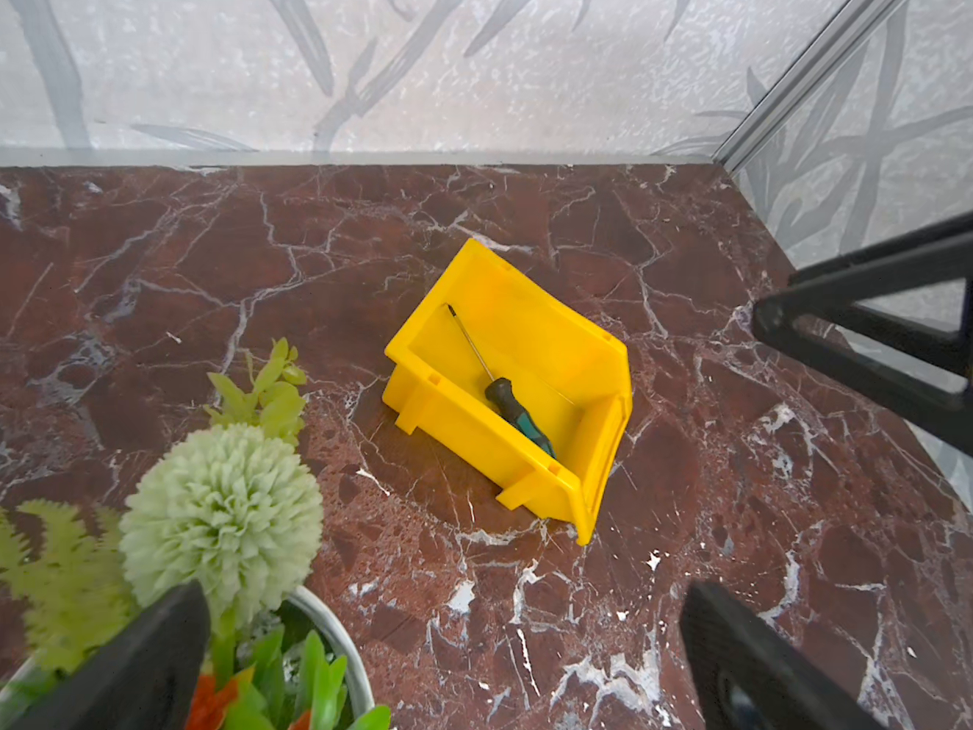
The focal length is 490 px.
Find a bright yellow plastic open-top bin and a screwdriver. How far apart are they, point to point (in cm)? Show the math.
Bright yellow plastic open-top bin: pixel (561, 361), depth ≈ 39.7 cm
Screwdriver: pixel (498, 392), depth ≈ 38.4 cm
Gap across the image ≈ 5.7 cm
Depth gap = 39.7 − 38.4 = 1.3 cm
Total distance = √(gap across the image² + depth gap²) = √(5.7² + 1.3²) = 5.8 cm
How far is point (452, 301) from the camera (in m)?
0.42
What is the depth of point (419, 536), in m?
0.33
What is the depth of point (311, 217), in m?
0.43
